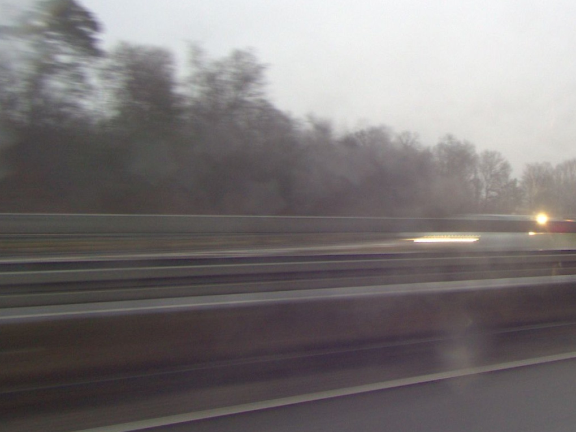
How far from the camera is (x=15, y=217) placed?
5.77 meters

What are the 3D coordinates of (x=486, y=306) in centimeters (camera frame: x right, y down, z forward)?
(274, 122, 737)

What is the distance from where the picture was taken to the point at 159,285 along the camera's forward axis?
6004 mm

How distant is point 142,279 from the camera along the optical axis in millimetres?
5972

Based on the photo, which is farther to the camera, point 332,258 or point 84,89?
point 84,89

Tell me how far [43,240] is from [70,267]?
0.50m

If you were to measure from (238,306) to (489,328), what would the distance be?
3.21 m

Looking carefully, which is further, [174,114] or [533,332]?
[174,114]

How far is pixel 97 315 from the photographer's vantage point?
6.57 metres

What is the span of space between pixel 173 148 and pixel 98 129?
432 cm

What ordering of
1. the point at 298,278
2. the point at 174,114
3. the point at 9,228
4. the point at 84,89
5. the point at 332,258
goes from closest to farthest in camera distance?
the point at 9,228
the point at 298,278
the point at 332,258
the point at 174,114
the point at 84,89

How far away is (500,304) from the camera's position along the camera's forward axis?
7.52 meters

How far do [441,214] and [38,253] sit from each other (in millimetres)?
4751

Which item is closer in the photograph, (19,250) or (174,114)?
(19,250)

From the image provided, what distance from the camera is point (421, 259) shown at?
710cm

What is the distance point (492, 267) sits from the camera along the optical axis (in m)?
7.54

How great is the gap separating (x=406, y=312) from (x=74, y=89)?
166 ft

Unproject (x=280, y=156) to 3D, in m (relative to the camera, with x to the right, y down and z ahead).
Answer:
(-0.53, -4.72, 46.63)

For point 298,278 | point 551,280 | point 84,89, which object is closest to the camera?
point 298,278

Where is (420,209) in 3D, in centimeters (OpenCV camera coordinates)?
(178, -9, 733)

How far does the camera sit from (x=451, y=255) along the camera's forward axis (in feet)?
24.0

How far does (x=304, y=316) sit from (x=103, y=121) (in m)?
32.7

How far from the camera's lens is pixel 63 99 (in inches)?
1809
